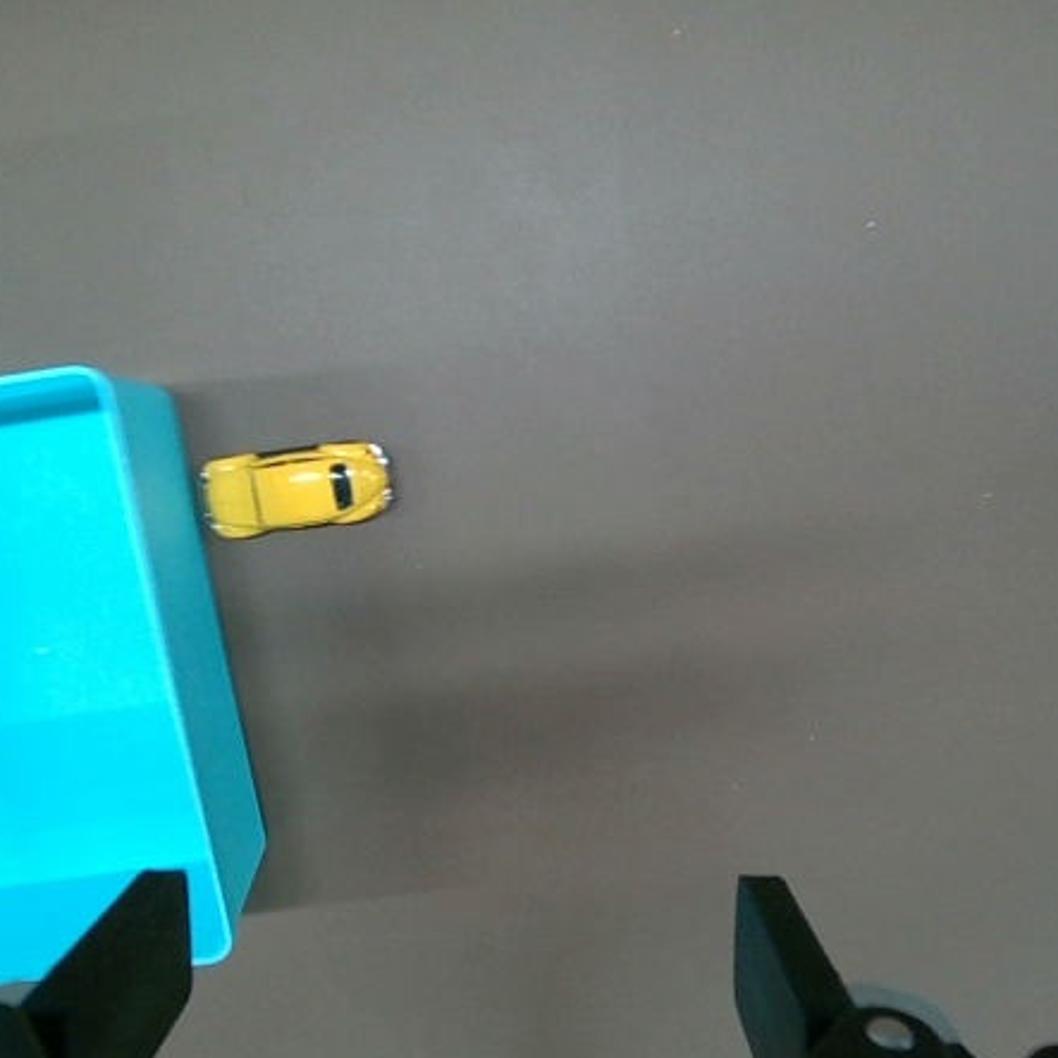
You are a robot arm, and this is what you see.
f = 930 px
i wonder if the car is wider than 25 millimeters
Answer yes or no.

yes

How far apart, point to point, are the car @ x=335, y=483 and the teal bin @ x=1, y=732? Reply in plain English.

It comes to 267 millimeters.

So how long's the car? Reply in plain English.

About 104 millimeters.

